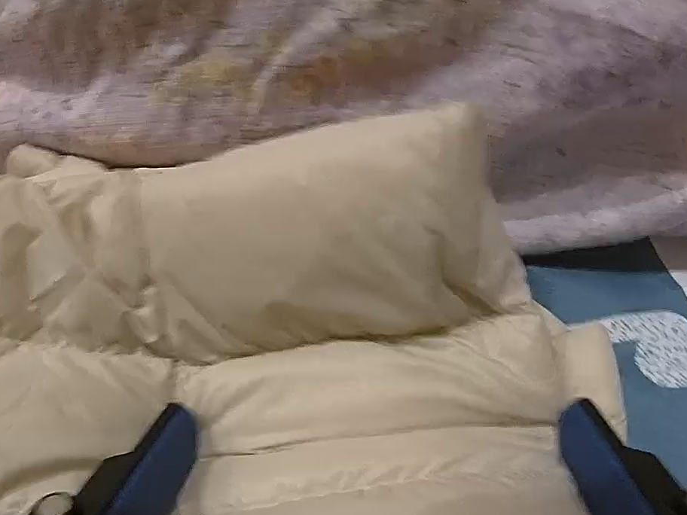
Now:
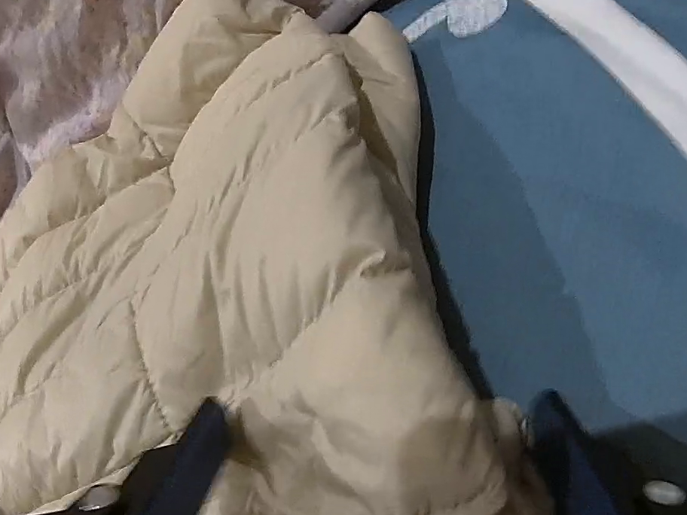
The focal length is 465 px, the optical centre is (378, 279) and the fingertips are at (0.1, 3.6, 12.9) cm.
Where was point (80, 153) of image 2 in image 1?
[30, 209]
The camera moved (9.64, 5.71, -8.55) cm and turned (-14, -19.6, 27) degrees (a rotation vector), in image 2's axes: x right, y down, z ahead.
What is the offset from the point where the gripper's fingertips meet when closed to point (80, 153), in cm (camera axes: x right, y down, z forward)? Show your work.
Same point in image 1: (30, 209)
Lens distortion: too large to triangulate
Depth by eye ≈ 19.8 cm
Right of the camera ≈ -15.4 cm
Down from the camera ≈ -6.5 cm
Offset = (right, down, depth) - fingertips = (-15.4, -6.5, 19.8) - (0.1, 3.6, 12.9) = (-15.5, -10.1, 6.9) cm
Between the fingers? no
